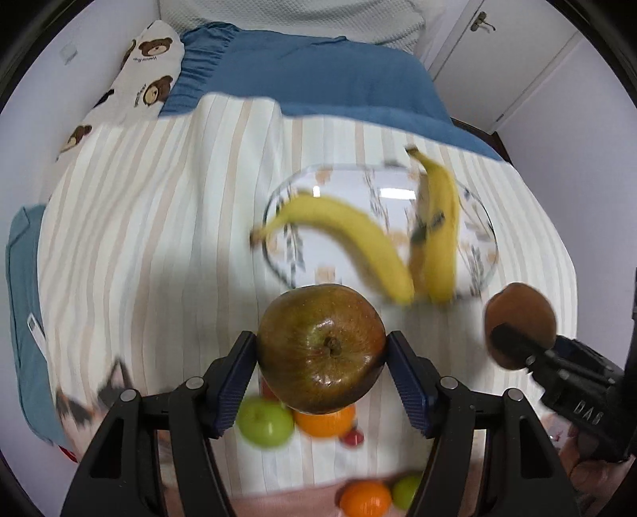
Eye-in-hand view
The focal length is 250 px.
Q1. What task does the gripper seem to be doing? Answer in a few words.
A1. Picking up and moving fruit

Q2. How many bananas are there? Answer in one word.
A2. Two

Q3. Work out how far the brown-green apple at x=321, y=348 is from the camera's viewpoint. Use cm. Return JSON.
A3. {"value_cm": 9.5}

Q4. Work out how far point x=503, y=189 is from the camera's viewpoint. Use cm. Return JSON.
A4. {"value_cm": 29.9}

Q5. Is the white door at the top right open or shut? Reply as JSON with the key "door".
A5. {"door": "shut"}

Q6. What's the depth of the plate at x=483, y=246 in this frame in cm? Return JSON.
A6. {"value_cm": 26.1}

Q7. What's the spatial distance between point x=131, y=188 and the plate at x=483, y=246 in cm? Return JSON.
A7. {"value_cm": 45.2}

